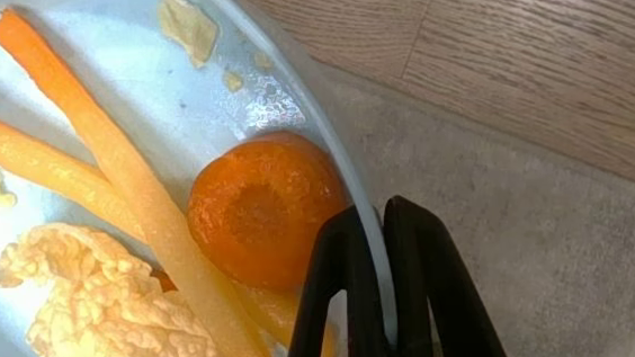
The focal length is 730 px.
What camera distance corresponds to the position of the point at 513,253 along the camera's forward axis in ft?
2.24

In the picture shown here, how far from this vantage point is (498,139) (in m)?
0.67

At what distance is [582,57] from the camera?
652 millimetres

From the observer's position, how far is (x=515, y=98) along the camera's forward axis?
2.184 feet

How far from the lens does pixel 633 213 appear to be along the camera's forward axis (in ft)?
2.17

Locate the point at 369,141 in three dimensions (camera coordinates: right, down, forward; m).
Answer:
(0.049, -0.034, 0.692)

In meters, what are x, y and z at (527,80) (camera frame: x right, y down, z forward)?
(0.188, -0.087, 0.662)

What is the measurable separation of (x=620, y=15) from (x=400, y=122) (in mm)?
211

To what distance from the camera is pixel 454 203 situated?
68.6 centimetres

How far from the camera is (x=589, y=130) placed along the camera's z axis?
25.92 inches

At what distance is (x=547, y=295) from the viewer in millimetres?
682

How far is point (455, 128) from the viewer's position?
2.220ft

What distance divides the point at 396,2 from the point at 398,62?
0.172ft

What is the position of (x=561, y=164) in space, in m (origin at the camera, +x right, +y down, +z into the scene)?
(0.223, -0.011, 0.666)
